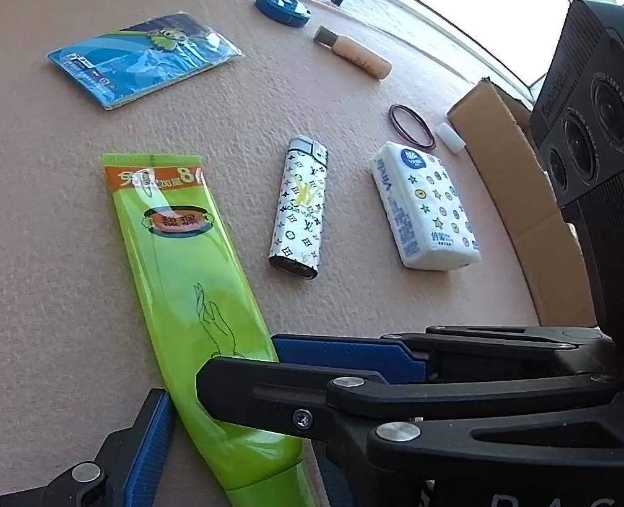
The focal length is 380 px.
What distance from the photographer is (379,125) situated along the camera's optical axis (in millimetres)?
280

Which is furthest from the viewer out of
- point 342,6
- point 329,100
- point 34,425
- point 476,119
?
point 342,6

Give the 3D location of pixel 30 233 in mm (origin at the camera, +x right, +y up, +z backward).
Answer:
(-103, 11, -114)

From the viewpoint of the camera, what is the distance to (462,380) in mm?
117

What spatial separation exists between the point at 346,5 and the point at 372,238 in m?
0.38

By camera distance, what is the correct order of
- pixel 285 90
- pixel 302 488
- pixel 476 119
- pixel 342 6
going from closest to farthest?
pixel 302 488
pixel 285 90
pixel 476 119
pixel 342 6

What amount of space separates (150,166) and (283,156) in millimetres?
80

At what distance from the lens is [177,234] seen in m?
0.13

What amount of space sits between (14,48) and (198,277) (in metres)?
0.18

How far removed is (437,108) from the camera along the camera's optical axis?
37.9 centimetres

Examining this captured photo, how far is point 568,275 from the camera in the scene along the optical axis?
11.05 inches

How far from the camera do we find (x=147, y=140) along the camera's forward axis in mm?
161

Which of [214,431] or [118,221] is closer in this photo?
[214,431]

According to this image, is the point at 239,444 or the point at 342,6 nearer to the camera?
the point at 239,444

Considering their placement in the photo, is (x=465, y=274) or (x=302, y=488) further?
(x=465, y=274)

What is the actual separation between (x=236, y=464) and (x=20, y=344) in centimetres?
8.3

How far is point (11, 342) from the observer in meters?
0.10

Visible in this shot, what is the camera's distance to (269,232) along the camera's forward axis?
17.4 cm

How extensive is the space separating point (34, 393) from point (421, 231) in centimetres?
19.3

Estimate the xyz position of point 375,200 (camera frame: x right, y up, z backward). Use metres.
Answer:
(0.039, 0.033, -0.231)

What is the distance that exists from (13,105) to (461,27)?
2.872ft

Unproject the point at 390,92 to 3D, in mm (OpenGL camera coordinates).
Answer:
(77, 149, -328)

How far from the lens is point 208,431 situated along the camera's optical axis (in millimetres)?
108
